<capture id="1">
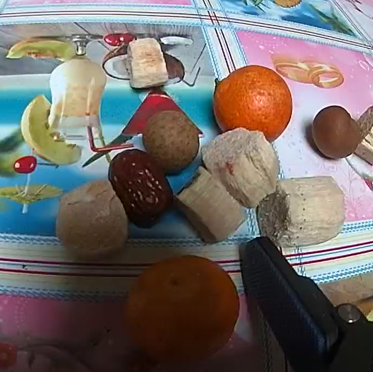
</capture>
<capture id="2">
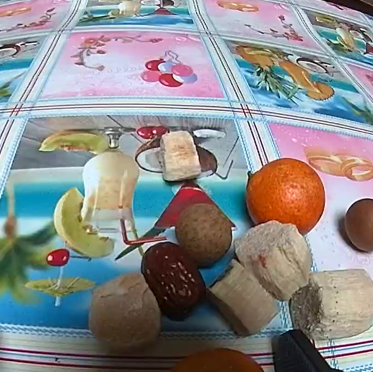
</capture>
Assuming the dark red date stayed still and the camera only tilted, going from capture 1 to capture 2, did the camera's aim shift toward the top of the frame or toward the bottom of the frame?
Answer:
toward the top of the frame
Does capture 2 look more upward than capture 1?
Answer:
yes
